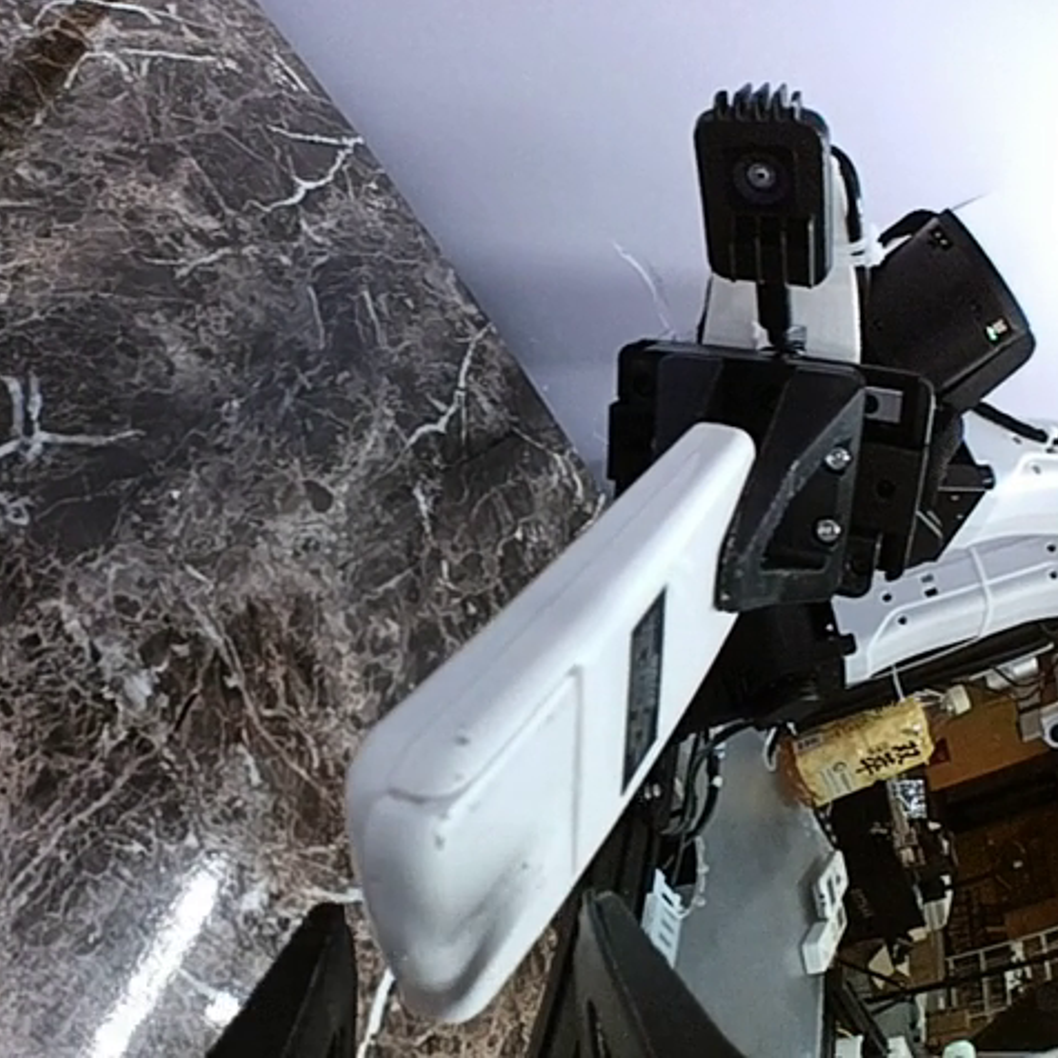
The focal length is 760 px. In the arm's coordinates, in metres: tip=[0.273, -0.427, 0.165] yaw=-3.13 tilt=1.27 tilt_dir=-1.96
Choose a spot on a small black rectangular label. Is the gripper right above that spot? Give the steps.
Small black rectangular label: at (643, 663)
Where the gripper would land: (462, 933)
Error right in the image: about 0.024 m
Error up in the image: about 0.044 m
Image right, in the arm's axes = (cos(yaw), sin(yaw)) = (cos(-3.13), sin(-3.13)) = (-1.000, -0.012)
Image up, in the arm's axes = (-sin(yaw), cos(yaw)) = (0.012, -1.000)
Move = error right * image right + error up * image up = 0.024 * (-1.000, -0.012) + 0.044 * (0.012, -1.000) = (-0.023, -0.044) m
Goal = tip + move = (0.273, -0.427) + (-0.023, -0.044) = (0.250, -0.471) m
Length of the move = sqrt((-0.023)^2 + (-0.044)^2) = 0.050 m
Lined up (within 0.02 m)? 0.050 >= 0.02, so no
